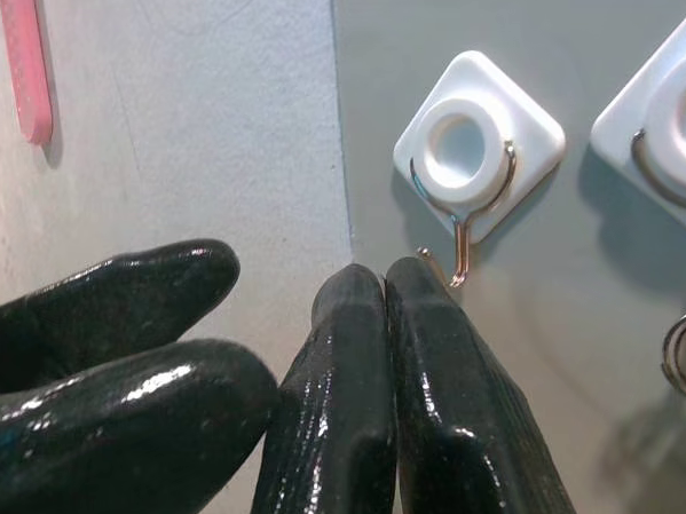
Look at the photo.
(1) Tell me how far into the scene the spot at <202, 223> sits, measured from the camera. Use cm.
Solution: The camera is 24.7 centimeters from the spot at <202, 223>.
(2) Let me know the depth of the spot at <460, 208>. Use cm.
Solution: It's roughly 12.2 centimeters from the lens.
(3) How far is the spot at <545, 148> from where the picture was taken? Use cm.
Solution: Depth: 10.7 centimeters.
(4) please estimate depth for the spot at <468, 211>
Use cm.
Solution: It's 12.1 centimeters away.
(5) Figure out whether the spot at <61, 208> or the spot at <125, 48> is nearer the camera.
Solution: The spot at <125, 48> is closest.
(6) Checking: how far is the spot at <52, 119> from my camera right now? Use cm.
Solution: Close to 47.0 centimeters.
